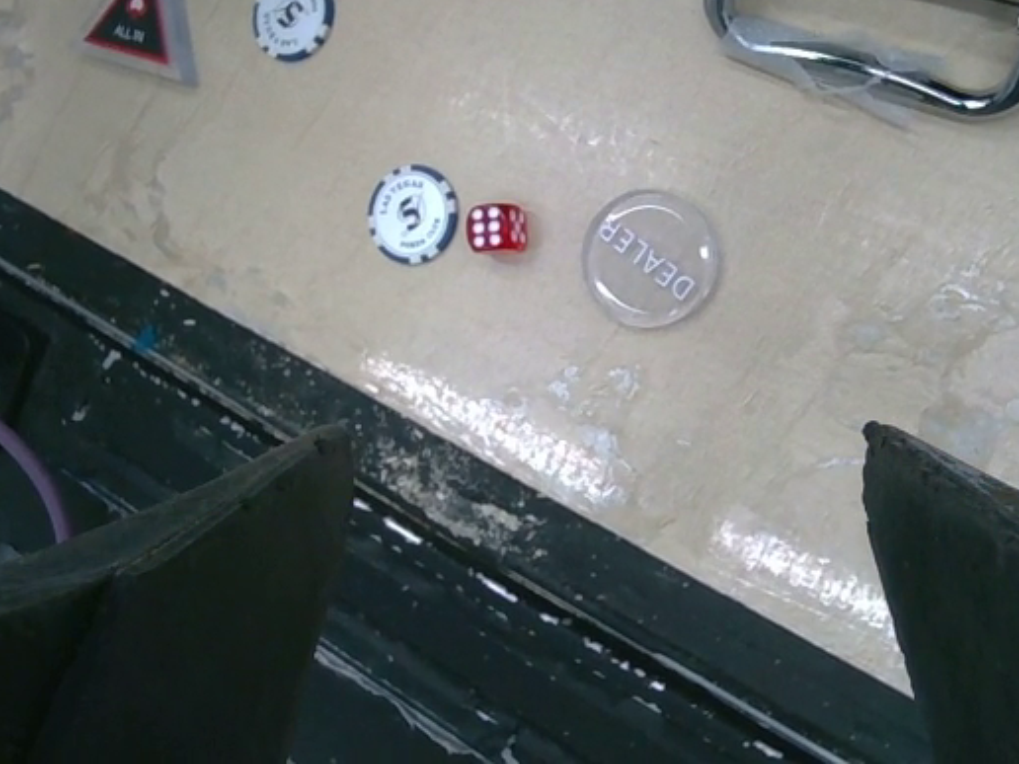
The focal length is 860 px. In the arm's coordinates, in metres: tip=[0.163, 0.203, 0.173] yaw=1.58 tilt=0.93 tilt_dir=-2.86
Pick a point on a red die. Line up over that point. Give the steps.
Red die: at (496, 228)
Spot straight below the gripper: (763, 408)
Offset right in the picture ≈ -0.093 m
Offset up in the picture ≈ 0.066 m
Picture right, in the arm's axes = (cos(yaw), sin(yaw)) = (cos(1.58), sin(1.58)) = (-0.009, 1.000)
Picture up, in the arm's axes = (-sin(yaw), cos(yaw)) = (-1.000, -0.009)
Move = offset right × picture right + offset up × picture up = -0.093 × (-0.009, 1.000) + 0.066 × (-1.000, -0.009) = (-0.065, -0.094) m
New position = tip + move = (0.163, 0.203) + (-0.065, -0.094) = (0.098, 0.109) m
Length of the move = √((-0.065)² + (-0.094)²) = 0.114 m
Lined up already (within 0.02 m)? 0.114 ≥ 0.02, so no
